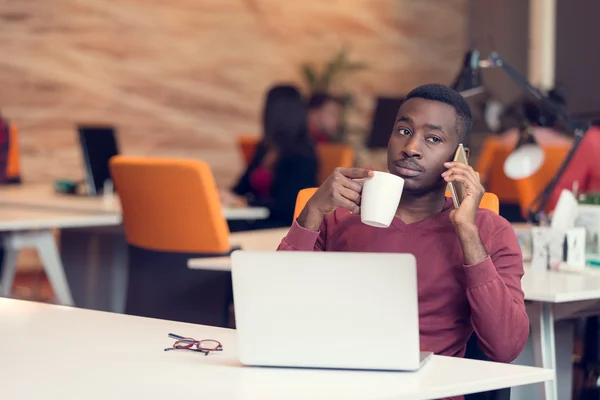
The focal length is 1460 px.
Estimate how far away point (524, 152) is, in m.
4.432
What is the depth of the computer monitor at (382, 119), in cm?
978.7
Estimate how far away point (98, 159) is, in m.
7.370
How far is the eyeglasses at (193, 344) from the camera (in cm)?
253.9
